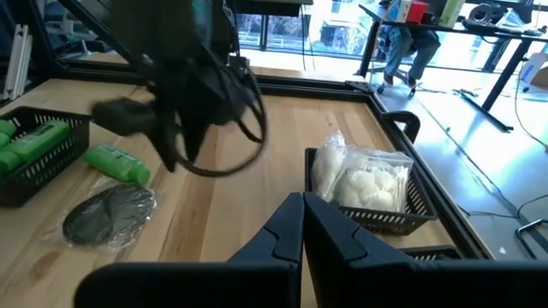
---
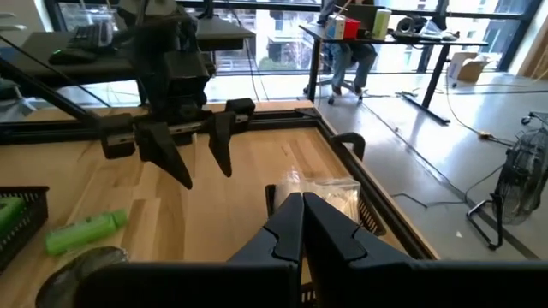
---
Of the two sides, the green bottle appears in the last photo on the left.
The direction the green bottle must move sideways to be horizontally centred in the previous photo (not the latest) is right.
